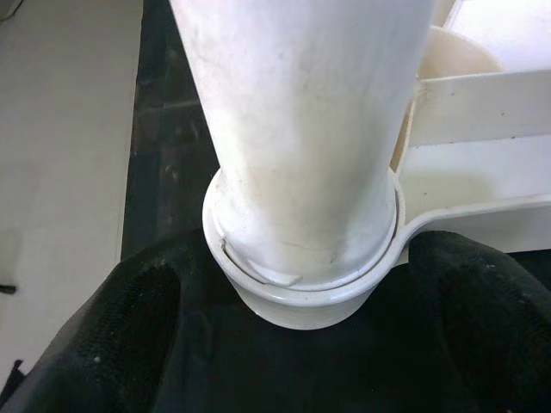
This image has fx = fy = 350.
Operator: What's the camera depth reading for the point at (115,279)?
Robot: 73 mm
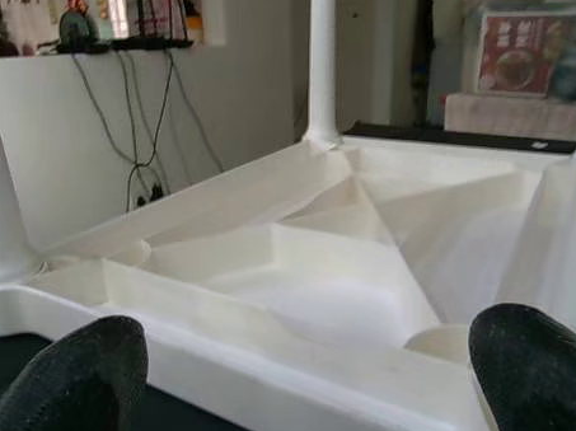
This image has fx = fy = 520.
Operator: What's the camera depth reading for the point at (206,398)?
Robot: 256 mm
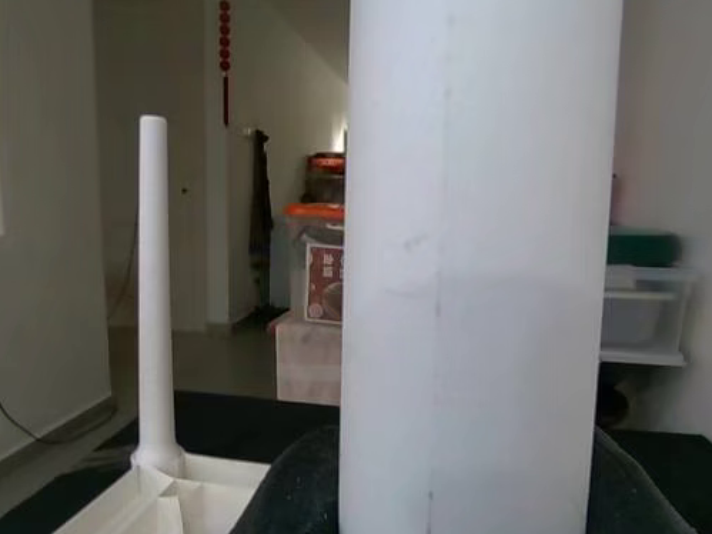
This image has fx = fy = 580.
Operator: What's the camera depth reading for the point at (701,280)?
Robot: 874 mm
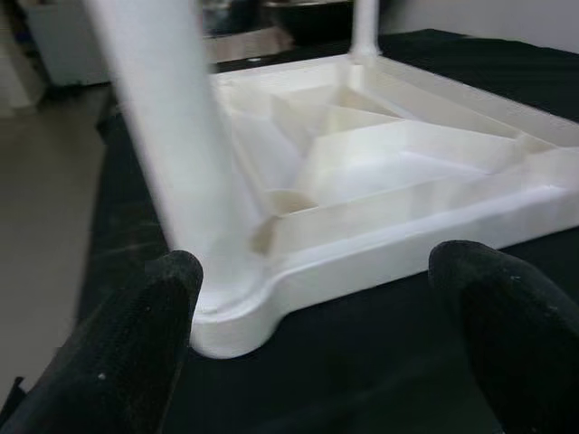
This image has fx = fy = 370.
Operator: What's the camera depth reading for the point at (526,150)?
Robot: 297 mm
